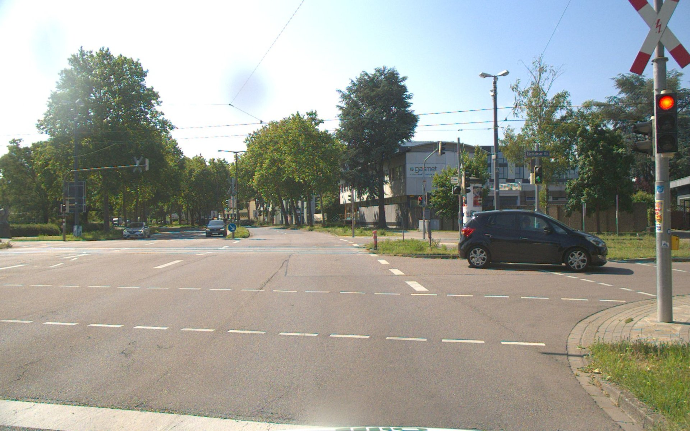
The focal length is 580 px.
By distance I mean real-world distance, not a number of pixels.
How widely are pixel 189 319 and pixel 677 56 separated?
7961 mm

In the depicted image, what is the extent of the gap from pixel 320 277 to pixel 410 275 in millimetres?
2279

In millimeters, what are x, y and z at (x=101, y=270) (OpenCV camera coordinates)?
(-7021, 1583, 16385)

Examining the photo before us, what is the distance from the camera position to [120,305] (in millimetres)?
9899

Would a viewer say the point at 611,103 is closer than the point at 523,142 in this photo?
No

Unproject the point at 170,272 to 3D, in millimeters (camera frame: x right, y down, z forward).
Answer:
(-4906, 1580, 15797)

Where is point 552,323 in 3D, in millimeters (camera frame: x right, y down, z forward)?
(2869, 1515, 8241)

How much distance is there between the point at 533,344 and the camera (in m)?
6.85

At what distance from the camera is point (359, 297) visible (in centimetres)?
1069

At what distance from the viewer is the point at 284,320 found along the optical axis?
8.34 metres

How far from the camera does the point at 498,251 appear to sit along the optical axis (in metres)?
16.2

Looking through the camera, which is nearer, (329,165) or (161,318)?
(161,318)

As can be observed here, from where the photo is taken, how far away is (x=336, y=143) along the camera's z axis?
63.2m

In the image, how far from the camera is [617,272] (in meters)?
15.0

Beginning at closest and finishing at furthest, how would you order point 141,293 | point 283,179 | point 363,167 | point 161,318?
1. point 161,318
2. point 141,293
3. point 363,167
4. point 283,179

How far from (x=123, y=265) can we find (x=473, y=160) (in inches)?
1670

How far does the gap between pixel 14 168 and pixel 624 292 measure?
277 feet

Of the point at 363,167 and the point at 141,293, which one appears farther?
the point at 363,167

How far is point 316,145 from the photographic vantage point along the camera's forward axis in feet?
205

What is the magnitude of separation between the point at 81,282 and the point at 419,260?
32.4 ft

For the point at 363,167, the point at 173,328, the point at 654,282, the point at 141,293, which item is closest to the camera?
the point at 173,328

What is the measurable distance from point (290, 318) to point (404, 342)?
2.17m

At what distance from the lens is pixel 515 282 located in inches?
516
